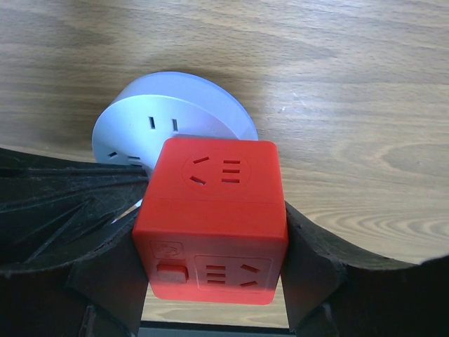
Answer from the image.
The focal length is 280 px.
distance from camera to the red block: 10 cm.
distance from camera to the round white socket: 14 cm.
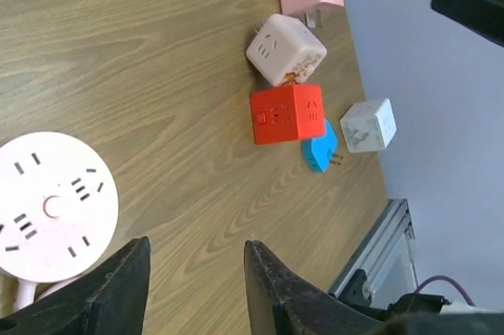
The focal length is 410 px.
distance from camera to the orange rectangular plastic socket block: 44 cm.
